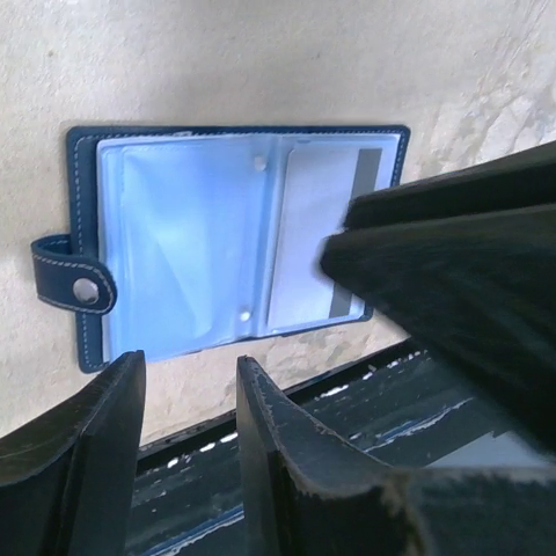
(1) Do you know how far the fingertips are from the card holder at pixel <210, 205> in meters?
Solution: 0.078 m
